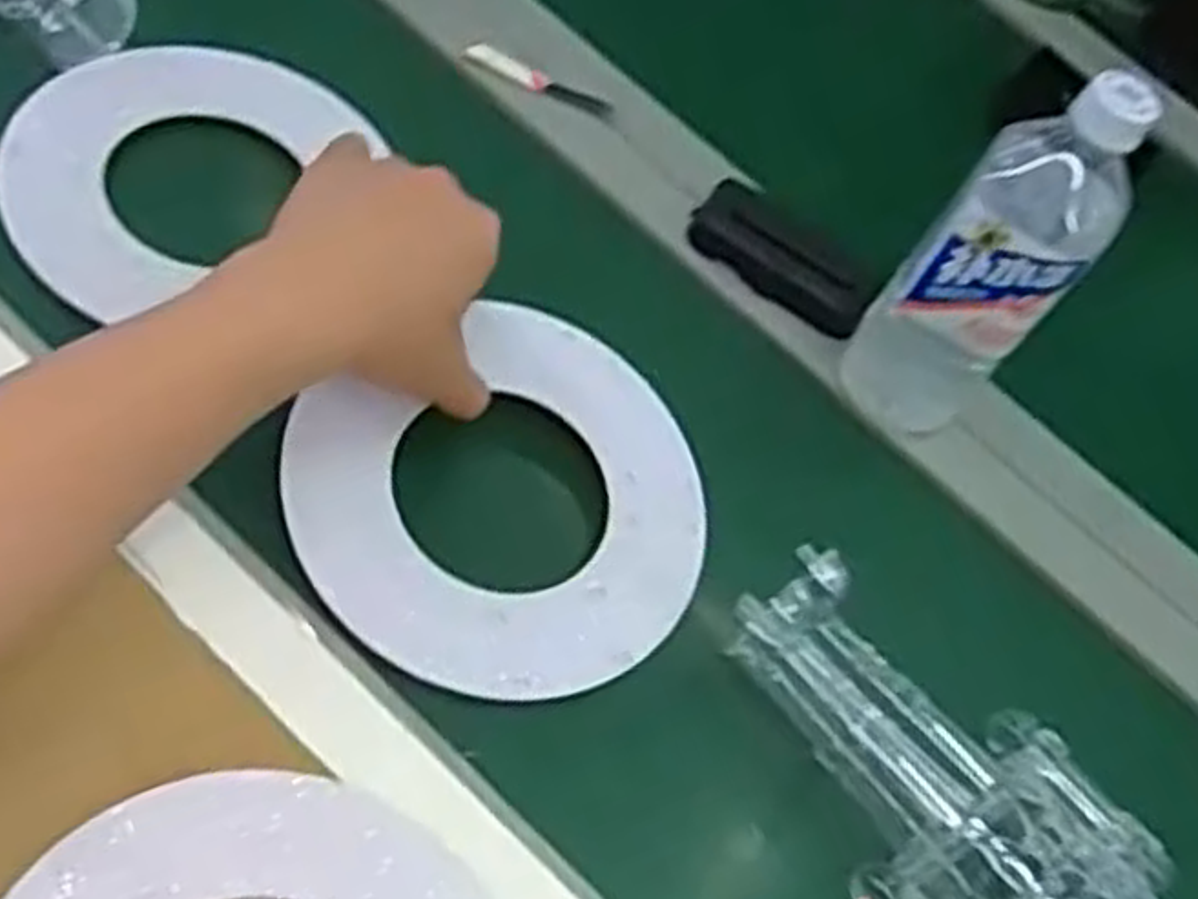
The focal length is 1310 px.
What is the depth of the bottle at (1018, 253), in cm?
60.1
